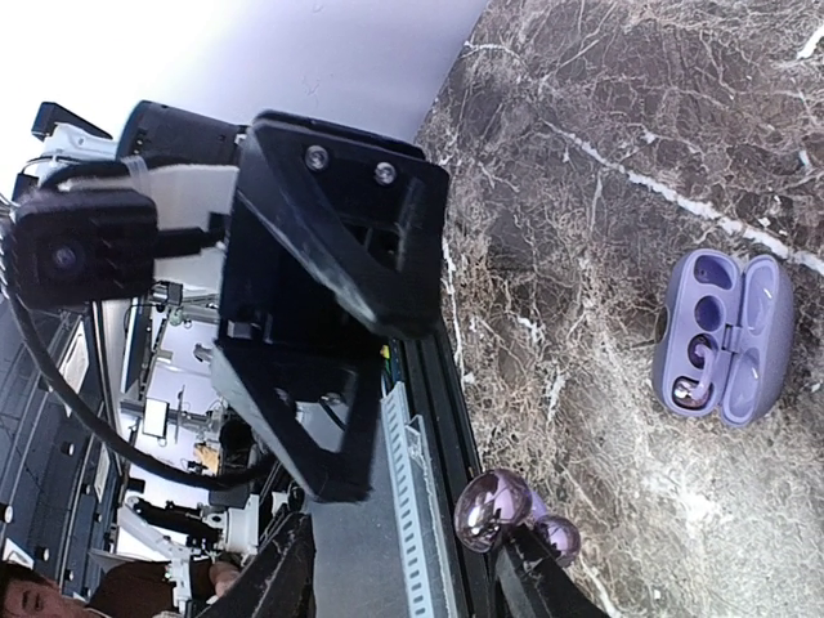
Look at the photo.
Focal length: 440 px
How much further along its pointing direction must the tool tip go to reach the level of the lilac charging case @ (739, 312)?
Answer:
5.7cm
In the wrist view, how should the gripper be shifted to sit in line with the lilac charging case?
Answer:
12.7cm right; 3.0cm up
